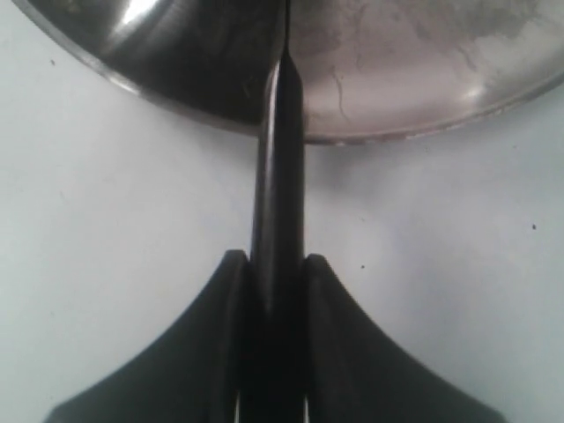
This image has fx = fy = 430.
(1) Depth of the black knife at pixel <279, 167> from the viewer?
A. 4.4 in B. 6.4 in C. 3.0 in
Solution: A. 4.4 in
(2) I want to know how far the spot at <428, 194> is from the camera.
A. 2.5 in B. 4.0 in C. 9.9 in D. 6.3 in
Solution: D. 6.3 in
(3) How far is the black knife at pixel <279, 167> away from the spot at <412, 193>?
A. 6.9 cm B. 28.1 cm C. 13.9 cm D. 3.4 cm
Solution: A. 6.9 cm
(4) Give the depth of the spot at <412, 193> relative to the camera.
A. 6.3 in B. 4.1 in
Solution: A. 6.3 in
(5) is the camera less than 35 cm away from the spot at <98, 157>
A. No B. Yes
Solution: B. Yes
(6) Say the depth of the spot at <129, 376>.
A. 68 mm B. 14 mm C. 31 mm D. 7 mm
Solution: A. 68 mm
